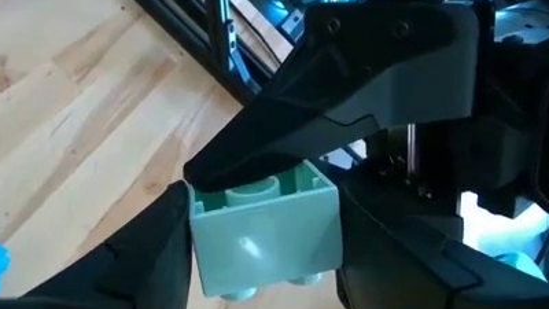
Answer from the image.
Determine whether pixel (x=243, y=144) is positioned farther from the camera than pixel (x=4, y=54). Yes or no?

No.

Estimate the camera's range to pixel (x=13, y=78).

Approximately 366 mm.

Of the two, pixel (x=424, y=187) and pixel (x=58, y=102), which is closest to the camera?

The nearer one is pixel (x=424, y=187).

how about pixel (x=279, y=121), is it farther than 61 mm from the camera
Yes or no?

Yes.

